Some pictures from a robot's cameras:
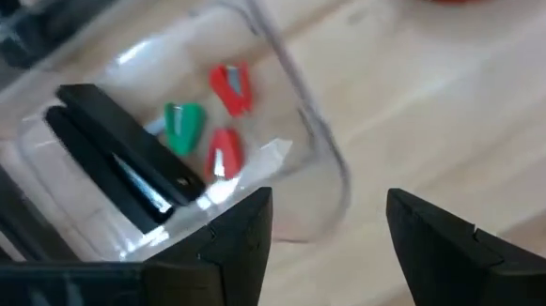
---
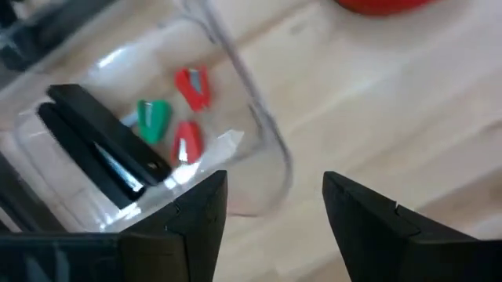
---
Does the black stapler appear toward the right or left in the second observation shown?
left

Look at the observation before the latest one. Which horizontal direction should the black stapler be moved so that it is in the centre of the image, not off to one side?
right

